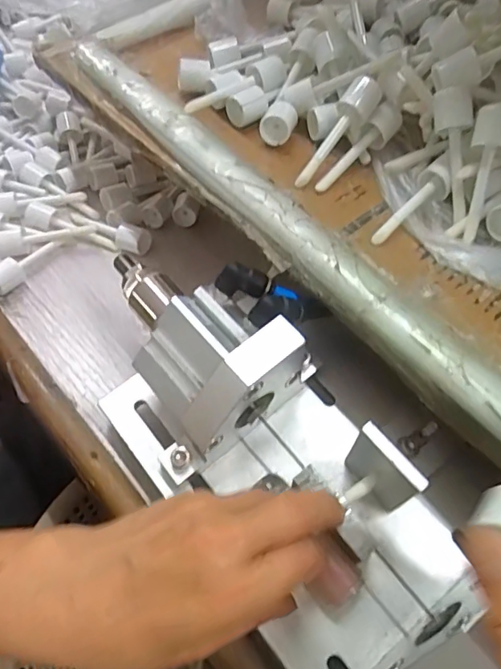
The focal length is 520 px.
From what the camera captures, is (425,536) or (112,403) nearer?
(425,536)

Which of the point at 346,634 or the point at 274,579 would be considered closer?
the point at 274,579

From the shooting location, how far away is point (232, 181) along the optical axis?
0.305m

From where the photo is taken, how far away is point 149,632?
0.643ft

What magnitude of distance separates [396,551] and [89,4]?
0.513m

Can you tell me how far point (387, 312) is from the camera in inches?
10.03

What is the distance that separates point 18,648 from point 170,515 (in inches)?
2.86

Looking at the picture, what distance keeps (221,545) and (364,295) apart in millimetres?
136

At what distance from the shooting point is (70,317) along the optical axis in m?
0.384

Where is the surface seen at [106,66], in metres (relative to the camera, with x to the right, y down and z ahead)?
(-0.101, -0.188, 0.365)

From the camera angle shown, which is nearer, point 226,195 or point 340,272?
point 340,272

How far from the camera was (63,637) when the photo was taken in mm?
195

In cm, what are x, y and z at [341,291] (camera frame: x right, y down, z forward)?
(4.7, -2.2, 26.8)

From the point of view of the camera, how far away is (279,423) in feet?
1.004

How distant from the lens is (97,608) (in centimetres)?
19.6

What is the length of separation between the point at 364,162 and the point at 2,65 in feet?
1.281

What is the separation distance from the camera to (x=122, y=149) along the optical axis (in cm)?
46.2

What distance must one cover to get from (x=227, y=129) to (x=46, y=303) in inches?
7.12

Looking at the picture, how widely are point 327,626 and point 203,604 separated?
0.094 meters

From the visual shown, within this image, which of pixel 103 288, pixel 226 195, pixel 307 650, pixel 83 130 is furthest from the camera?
pixel 83 130

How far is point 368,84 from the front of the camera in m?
0.320

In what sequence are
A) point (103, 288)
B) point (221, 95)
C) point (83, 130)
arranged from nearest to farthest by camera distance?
1. point (221, 95)
2. point (103, 288)
3. point (83, 130)

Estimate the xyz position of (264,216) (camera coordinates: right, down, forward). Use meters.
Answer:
(0.008, -0.066, 0.291)
